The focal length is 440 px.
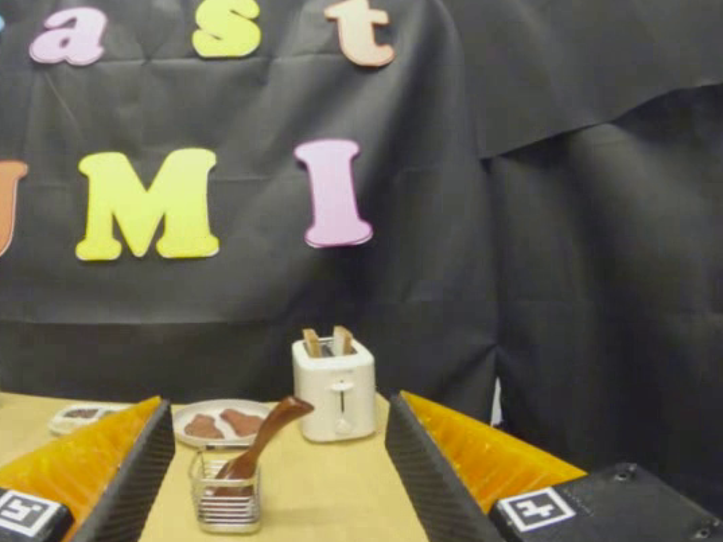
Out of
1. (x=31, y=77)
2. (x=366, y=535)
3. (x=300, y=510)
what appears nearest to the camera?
(x=366, y=535)

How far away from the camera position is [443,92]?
3.794ft

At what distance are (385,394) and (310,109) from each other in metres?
0.875

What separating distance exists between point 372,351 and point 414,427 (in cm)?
99.3

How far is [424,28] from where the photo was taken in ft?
3.724

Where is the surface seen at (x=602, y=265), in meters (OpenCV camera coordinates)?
(0.523, 0.000, 0.831)

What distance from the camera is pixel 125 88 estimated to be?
0.914 m

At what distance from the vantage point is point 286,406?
43.1cm

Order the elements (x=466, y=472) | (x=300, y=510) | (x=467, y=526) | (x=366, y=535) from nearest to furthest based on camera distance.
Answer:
(x=467, y=526) → (x=466, y=472) → (x=366, y=535) → (x=300, y=510)

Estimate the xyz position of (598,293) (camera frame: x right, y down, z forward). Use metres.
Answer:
(0.521, 0.067, 0.844)

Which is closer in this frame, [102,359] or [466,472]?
[466,472]

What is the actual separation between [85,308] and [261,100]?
2.473ft

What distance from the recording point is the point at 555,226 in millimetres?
956

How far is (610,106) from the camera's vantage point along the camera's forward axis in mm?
738

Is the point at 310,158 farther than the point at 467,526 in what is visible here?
Yes

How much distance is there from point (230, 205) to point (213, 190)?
0.201 feet

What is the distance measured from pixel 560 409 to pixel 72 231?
50.58 inches

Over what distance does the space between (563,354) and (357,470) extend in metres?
0.614

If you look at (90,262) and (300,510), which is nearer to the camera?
(300,510)

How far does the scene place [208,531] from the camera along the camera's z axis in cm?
39.6

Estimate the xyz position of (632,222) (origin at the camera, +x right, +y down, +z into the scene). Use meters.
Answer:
(0.550, -0.090, 0.740)

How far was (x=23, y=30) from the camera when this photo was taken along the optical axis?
76.9 cm

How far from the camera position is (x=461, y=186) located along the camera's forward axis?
45.35 inches
